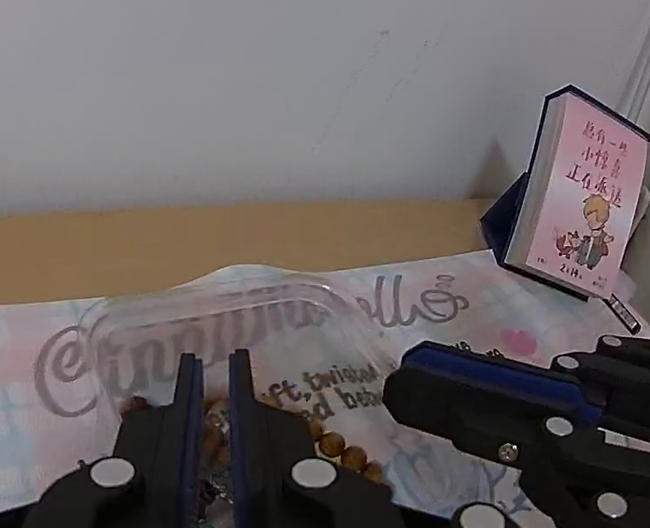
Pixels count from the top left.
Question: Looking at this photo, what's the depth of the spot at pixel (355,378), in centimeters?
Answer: 25.7 cm.

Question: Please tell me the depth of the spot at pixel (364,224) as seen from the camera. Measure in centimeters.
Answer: 40.6 cm.

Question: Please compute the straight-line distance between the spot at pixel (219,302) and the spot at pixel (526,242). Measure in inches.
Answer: 10.3 in.

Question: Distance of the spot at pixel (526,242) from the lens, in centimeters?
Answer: 40.7 cm.

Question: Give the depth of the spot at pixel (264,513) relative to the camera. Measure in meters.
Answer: 0.074 m.

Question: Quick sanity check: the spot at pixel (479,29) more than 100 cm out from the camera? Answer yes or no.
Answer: No.

